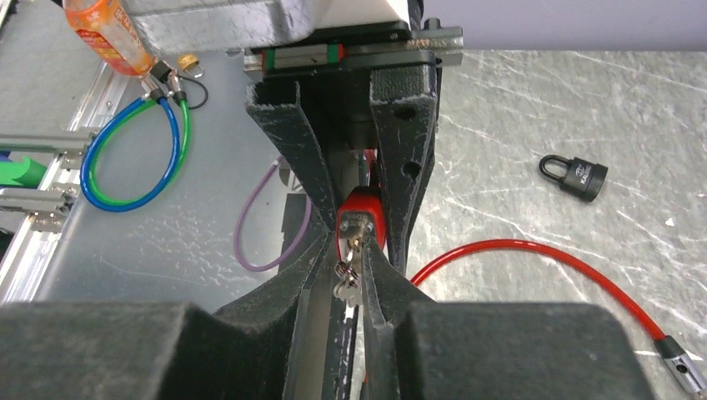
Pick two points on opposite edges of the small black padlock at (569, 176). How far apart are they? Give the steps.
Actual size ≈ 5.5 cm
Endpoints: (565, 191), (576, 157)
Apparent size = √((576 − 565)² + (191 − 157)²) = 36 px
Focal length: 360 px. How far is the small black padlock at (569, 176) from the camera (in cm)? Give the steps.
Depth = focal length × actual size ÷ apparent size = 360 × 5.5 ÷ 36 = 55.0 cm
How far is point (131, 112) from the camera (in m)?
0.666
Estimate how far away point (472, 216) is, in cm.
54.4
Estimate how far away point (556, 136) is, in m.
0.584
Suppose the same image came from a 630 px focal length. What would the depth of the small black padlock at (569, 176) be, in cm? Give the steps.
Depth = focal length × actual size ÷ apparent size = 630 × 5.5 ÷ 36 = 96.2 cm
